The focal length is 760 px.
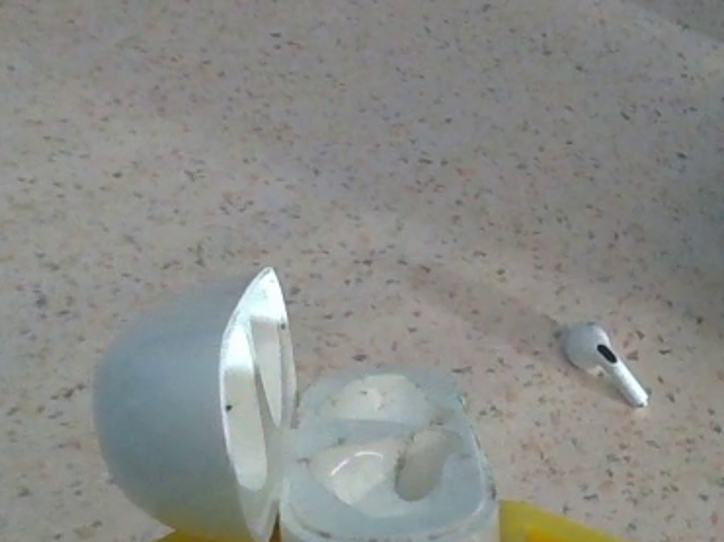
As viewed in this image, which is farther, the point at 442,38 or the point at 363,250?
the point at 442,38

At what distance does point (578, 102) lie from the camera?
34.0 centimetres

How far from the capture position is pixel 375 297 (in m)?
0.268

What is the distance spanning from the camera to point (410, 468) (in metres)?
0.075

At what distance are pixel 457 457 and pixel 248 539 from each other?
2.1cm

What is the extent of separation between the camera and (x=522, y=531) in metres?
0.076

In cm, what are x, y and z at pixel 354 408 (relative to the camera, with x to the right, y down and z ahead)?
(-0.1, 1.6, 8.6)

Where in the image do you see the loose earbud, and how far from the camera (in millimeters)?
(605, 363), 241 millimeters

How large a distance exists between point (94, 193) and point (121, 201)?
1.2 centimetres

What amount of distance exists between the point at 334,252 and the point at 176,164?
0.253ft

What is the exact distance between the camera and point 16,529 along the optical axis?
214mm

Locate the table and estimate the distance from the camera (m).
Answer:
(153, 92), 0.331 m

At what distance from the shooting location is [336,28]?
366 millimetres

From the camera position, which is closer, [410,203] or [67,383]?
[67,383]

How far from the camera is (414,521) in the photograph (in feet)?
0.209

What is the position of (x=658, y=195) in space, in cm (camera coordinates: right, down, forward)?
(12.1, -3.1, 30.6)

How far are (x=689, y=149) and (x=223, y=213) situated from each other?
0.201 metres

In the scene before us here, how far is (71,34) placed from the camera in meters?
0.354

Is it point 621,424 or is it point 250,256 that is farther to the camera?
point 250,256
